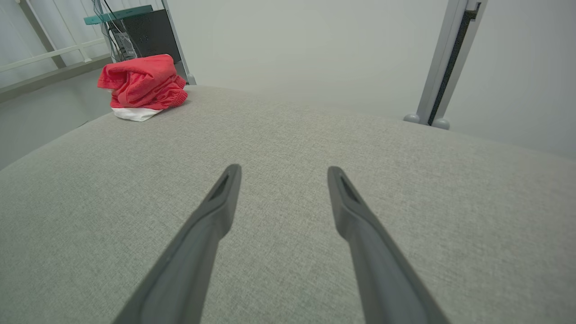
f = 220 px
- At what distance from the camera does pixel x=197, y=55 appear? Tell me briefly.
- Along the camera's viewing axis, pixel x=197, y=55 is 95.3cm out.
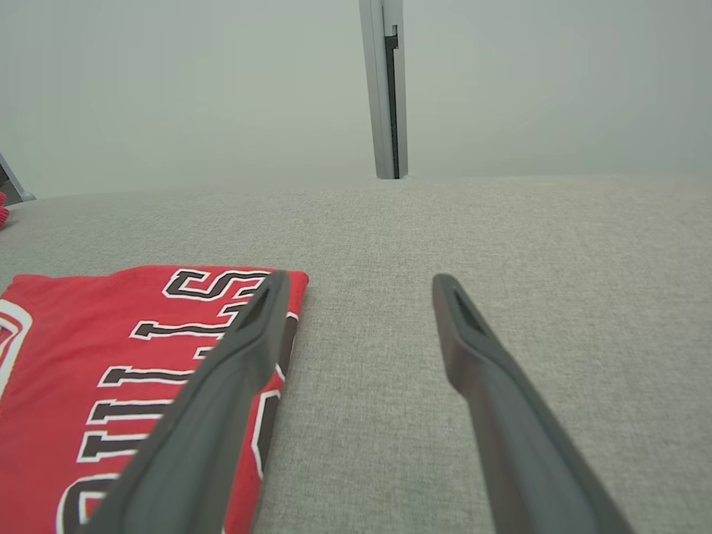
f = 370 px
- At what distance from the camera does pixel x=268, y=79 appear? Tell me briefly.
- Along the camera's viewing axis, pixel x=268, y=79 is 66.0cm out.
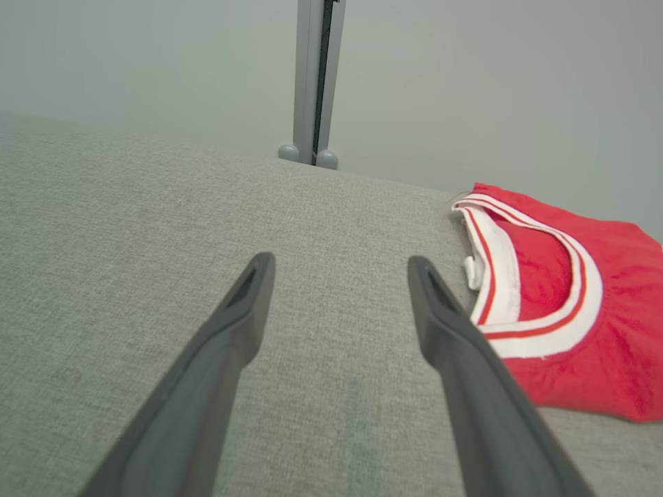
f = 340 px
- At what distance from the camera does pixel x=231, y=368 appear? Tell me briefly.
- Along the camera's viewing axis, pixel x=231, y=368 is 7.4cm out.
